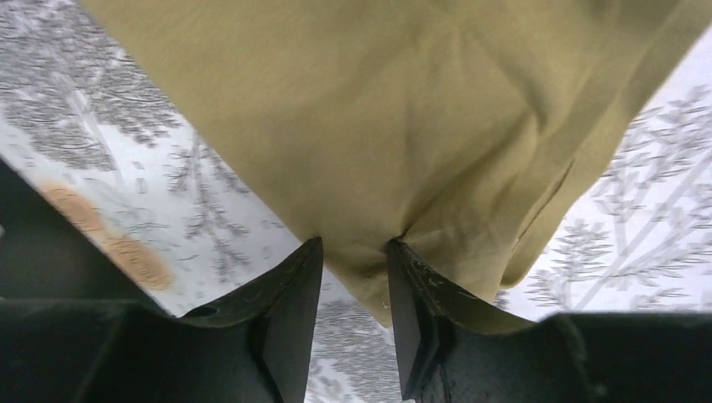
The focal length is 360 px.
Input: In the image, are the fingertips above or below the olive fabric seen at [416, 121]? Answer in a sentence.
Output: The fingertips appear below the olive fabric seen at [416, 121] in the image.
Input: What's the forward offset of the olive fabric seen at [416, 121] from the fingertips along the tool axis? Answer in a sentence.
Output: Along the tool axis, the olive fabric sits beyond the tool tip by 1.4cm.
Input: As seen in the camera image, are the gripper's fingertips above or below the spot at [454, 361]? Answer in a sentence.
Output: In the camera image, the gripper's fingertips are above the spot at [454, 361].
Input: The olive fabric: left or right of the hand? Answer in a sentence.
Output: Measured against the claw, the olive fabric lies right.
